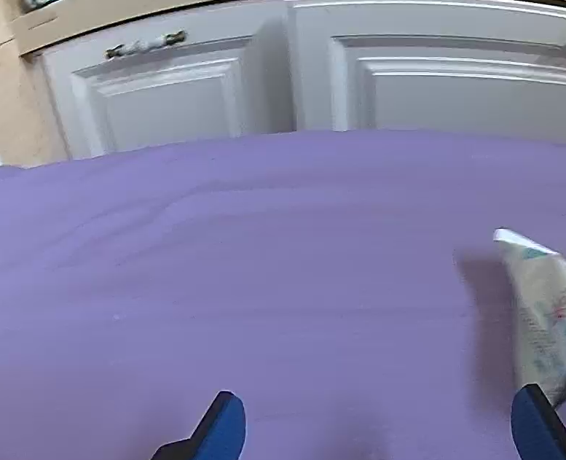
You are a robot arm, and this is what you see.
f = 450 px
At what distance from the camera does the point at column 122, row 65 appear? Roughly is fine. Around 0.58 metres.
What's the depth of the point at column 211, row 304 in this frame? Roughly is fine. Approximately 0.22 metres.
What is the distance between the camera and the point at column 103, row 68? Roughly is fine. It's 0.59 metres away.
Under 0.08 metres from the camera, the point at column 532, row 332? nope
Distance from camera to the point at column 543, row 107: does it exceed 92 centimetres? nope
